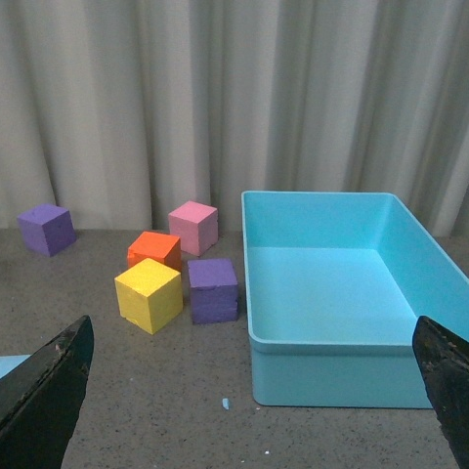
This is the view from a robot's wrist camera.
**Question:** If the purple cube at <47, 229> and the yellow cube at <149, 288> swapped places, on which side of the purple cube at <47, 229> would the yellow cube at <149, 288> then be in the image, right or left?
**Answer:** Left.

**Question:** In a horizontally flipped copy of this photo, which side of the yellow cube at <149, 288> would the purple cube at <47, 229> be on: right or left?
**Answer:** Right.

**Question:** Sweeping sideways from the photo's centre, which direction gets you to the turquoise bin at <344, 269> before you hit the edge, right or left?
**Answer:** Right.

